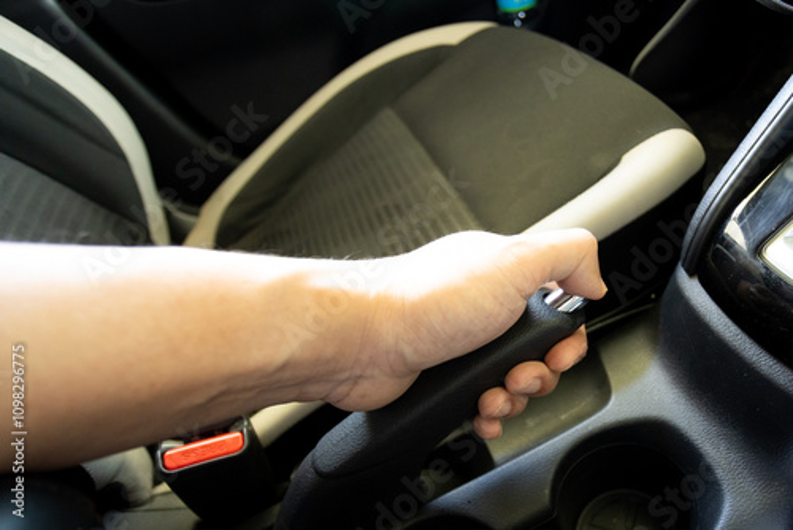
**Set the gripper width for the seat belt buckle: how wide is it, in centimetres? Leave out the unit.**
4

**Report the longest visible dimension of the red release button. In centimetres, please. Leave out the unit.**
3

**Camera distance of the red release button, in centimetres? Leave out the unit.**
37

